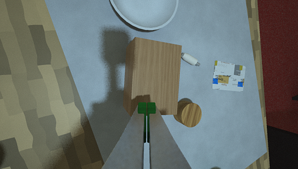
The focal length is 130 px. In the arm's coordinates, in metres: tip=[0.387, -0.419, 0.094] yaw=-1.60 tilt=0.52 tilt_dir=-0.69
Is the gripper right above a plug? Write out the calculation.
Plug: pixel (190, 59)
Going straight down, the gripper lands at: (140, 103)
Error right in the image ~ 0.095 m
Error up in the image ~ 0.058 m
Image right, in the arm's axes = (cos(yaw), sin(yaw)) = (cos(-1.60), sin(-1.60)) = (-0.029, -1.000)
Image up, in the arm's axes = (-sin(yaw), cos(yaw)) = (1.000, -0.029)
Move = error right * image right + error up * image up = 0.095 * (-0.029, -1.000) + 0.058 * (1.000, -0.029) = (0.055, -0.097) m
Goal = tip + move = (0.387, -0.419) + (0.055, -0.097) = (0.442, -0.516) m
Length of the move = sqrt(0.055**2 + (-0.097)**2) = 0.112 m
Lined up (within 0.02 m)? 0.112 >= 0.02, so no
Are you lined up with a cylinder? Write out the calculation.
Cylinder: pixel (188, 114)
Going straight down, the gripper lands at: (140, 103)
Error right in the image ~ 0.085 m
Error up in the image ~ -0.027 m
Image right, in the arm's axes = (cos(yaw), sin(yaw)) = (cos(-1.60), sin(-1.60)) = (-0.029, -1.000)
Image up, in the arm's axes = (-sin(yaw), cos(yaw)) = (1.000, -0.029)
Move = error right * image right + error up * image up = 0.085 * (-0.029, -1.000) + (-0.027) * (1.000, -0.029) = (-0.029, -0.084) m
Goal = tip + move = (0.387, -0.419) + (-0.029, -0.084) = (0.358, -0.503) m
Length of the move = sqrt((-0.029)**2 + (-0.084)**2) = 0.089 m
Lined up (within 0.02 m)? 0.089 >= 0.02, so no
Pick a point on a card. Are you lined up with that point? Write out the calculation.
Card: pixel (228, 76)
Going straight down, the gripper lands at: (140, 103)
Error right in the image ~ 0.196 m
Error up in the image ~ 0.032 m
Image right, in the arm's axes = (cos(yaw), sin(yaw)) = (cos(-1.60), sin(-1.60)) = (-0.029, -1.000)
Image up, in the arm's axes = (-sin(yaw), cos(yaw)) = (1.000, -0.029)
Move = error right * image right + error up * image up = 0.196 * (-0.029, -1.000) + 0.032 * (1.000, -0.029) = (0.026, -0.197) m
Goal = tip + move = (0.387, -0.419) + (0.026, -0.197) = (0.413, -0.616) m
Length of the move = sqrt(0.026**2 + (-0.197)**2) = 0.199 m
Lined up (within 0.02 m)? 0.199 >= 0.02, so no
